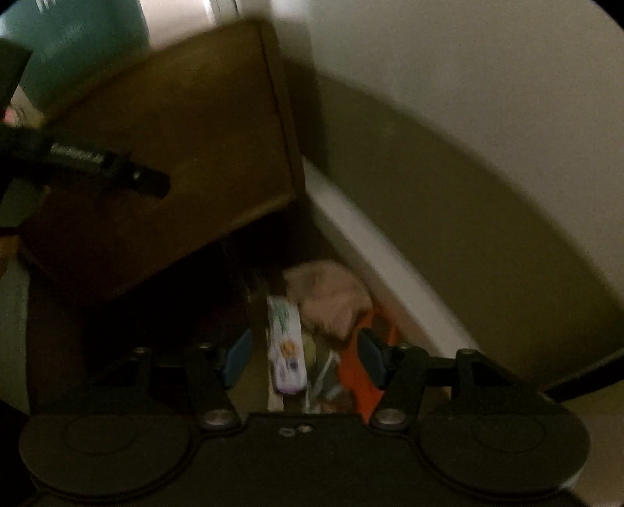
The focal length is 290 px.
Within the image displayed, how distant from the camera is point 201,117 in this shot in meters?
0.333

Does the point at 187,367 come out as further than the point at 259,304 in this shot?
No

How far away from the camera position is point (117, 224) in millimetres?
374

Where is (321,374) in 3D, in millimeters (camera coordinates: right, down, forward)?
(29, 198, 519)

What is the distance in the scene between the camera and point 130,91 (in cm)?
26.3

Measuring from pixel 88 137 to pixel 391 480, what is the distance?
425 millimetres

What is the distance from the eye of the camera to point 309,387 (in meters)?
0.506

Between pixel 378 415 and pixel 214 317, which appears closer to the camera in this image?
pixel 378 415

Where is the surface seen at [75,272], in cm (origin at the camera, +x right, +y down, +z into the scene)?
(-39.2, 0.8, 38.5)

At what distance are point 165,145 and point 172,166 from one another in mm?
33

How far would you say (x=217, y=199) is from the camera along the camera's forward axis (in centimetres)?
43.7

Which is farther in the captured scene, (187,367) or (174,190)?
(174,190)

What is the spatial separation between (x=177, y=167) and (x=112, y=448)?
0.394 metres

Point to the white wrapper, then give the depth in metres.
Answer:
[287,351], 0.519 metres

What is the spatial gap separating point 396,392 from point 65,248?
0.492 meters

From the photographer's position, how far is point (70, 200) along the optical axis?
302 mm

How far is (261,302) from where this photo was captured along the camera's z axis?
65.3 centimetres

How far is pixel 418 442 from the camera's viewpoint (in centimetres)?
4.8
